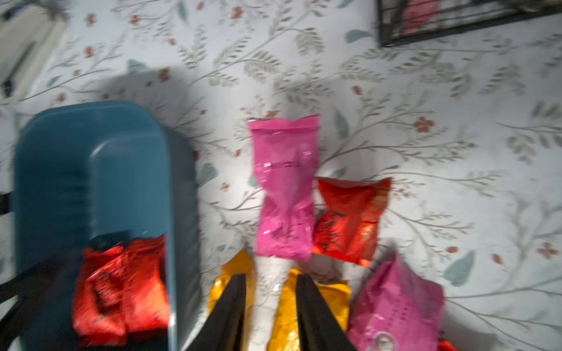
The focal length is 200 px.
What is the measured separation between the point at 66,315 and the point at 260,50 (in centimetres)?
34.3

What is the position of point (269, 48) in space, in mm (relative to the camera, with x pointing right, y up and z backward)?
(-4, 121, -205)

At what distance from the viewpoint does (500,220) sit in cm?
16.3

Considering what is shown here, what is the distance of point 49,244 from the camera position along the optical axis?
8.39 inches

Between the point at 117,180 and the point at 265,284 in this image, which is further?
the point at 117,180

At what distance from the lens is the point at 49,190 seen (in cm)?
21.7

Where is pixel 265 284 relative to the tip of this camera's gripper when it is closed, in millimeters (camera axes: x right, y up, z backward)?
(-9, -59, -111)

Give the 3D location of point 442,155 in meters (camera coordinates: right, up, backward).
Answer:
(0.149, 0.014, -0.172)

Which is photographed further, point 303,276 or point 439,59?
point 439,59

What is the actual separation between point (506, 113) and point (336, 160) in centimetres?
13.8

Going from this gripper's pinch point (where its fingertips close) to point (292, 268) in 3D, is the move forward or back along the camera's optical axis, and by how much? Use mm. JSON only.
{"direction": "forward", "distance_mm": 104}

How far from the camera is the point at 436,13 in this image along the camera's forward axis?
169mm

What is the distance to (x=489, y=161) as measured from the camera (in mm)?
165

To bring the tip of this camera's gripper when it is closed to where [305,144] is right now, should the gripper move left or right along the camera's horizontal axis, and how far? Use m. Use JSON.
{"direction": "right", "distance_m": 0.024}

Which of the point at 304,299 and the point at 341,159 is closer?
the point at 304,299

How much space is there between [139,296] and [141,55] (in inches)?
10.06

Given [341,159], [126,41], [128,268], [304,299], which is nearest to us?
[304,299]

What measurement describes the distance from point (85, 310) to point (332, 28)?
368 millimetres

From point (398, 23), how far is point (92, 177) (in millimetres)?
372

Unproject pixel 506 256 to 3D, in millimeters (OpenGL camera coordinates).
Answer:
(193, -65, -162)

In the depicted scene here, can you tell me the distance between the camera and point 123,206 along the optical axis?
0.242 m

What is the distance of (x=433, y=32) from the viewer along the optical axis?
17.0 centimetres

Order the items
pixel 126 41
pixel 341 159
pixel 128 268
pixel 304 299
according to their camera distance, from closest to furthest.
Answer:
pixel 304 299, pixel 341 159, pixel 128 268, pixel 126 41

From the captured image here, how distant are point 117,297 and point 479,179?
361mm

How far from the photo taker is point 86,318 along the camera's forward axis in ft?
0.671

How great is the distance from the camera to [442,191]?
0.565 ft

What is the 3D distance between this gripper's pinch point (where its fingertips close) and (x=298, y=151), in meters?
0.086
